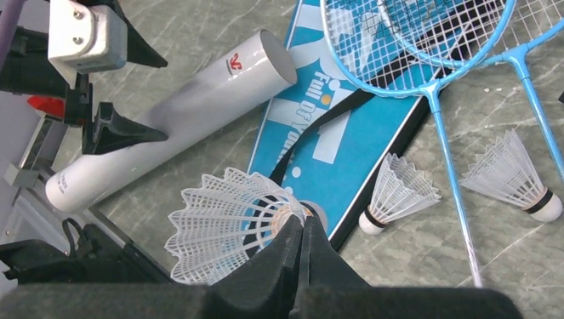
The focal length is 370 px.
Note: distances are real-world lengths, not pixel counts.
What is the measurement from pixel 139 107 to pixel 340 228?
37.0cm

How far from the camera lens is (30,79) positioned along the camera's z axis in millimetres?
342

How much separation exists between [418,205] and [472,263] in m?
0.068

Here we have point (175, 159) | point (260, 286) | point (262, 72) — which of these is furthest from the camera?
point (175, 159)

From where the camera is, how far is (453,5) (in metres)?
0.345

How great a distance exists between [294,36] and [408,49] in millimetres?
141

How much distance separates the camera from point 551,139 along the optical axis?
0.286 meters

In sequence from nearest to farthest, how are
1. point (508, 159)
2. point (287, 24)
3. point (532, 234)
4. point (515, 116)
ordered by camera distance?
point (508, 159)
point (532, 234)
point (515, 116)
point (287, 24)

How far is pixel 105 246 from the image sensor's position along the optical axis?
21.78 inches

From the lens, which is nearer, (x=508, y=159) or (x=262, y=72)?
(x=508, y=159)

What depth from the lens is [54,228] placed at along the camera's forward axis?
627 millimetres

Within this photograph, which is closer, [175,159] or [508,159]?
[508,159]

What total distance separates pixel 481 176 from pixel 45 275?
0.457m

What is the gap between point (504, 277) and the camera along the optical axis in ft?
1.010

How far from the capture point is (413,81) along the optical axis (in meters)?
0.363

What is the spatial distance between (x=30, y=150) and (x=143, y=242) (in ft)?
0.945

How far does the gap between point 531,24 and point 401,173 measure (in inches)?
7.30

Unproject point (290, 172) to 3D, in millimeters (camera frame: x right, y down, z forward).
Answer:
(11, 15, 418)

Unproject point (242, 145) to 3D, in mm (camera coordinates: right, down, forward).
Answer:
(-48, -17, 472)

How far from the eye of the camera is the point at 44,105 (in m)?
0.640

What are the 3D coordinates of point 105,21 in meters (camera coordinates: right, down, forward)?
(-0.128, -0.100, 0.287)

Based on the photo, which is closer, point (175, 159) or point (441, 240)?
point (441, 240)

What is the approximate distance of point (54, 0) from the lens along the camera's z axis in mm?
290
